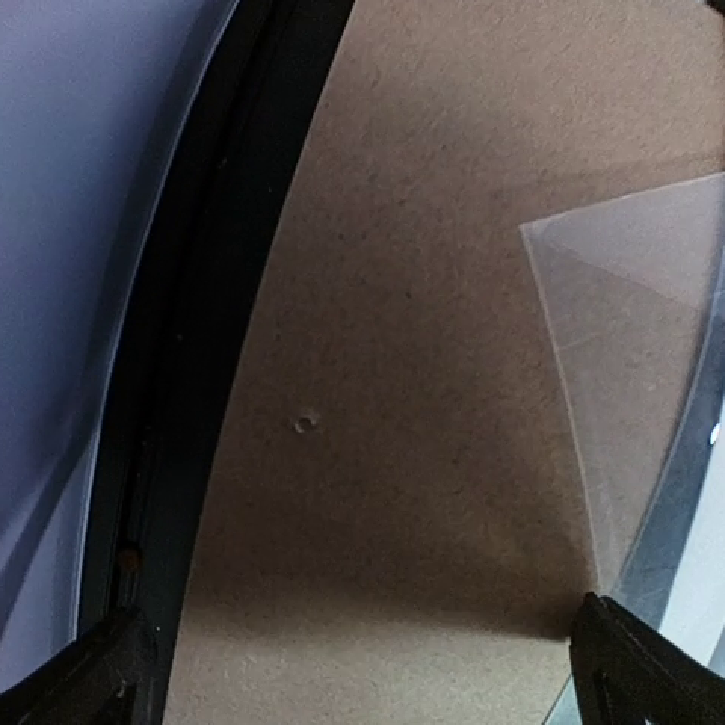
Estimate how far from the lens the cardboard board @ 393,562 is. [centimetres] No need to be exact. Answer in JSON.
=> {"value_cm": 9}
In this camera frame, is the cardboard board @ 393,562 above or below where the gripper is pointing, i.e. should it move up or down? Answer in JSON.
=> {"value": "up"}
